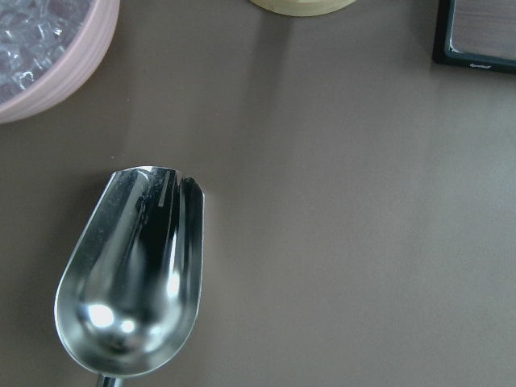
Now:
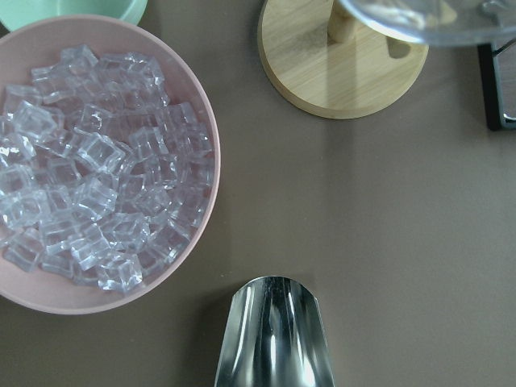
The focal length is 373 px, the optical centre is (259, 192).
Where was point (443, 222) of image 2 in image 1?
[362, 148]
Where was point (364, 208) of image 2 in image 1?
[283, 116]
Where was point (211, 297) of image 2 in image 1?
[95, 177]
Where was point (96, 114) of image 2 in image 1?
out of view
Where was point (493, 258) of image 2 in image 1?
[404, 197]
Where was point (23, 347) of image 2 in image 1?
out of view
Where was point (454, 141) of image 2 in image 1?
[394, 65]
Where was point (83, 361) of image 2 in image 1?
out of view
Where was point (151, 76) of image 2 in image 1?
out of view
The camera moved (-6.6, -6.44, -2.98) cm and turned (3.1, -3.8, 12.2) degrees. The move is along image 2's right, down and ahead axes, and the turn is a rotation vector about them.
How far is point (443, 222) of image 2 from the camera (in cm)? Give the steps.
Match in image 1: (362, 148)
Lens distortion: small
Without the rotation = (362, 148) rotated by (-3.1, 3.8, -12.2) degrees = (378, 144)
Parallax in y = 144 - 222 = -78 px
Pixels from centre = 144 - 192 = -48 px
Depth = (focal length * move down - pixels from centre * move ahead) / parallax = (373 * (-6.44) - (-48) * (-2.98)) / (-78) = (-2402.12 - 143.04) / (-78) = -2545.16 / (-78) = 32.6 cm
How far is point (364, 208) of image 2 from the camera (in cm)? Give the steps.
Match in image 1: (283, 116)
Lens distortion: small
Without the rotation = (283, 116) rotated by (-3.1, 3.8, -12.2) degrees = (293, 130)
Parallax in y = 130 - 208 = -78 px
Pixels from centre = 130 - 192 = -62 px
Depth = (focal length * move down - pixels from centre * move ahead) / parallax = (373 * (-6.44) - (-62) * (-2.98)) / (-78) = (-2402.12 - 184.76) / (-78) = -2586.88 / (-78) = 33.2 cm
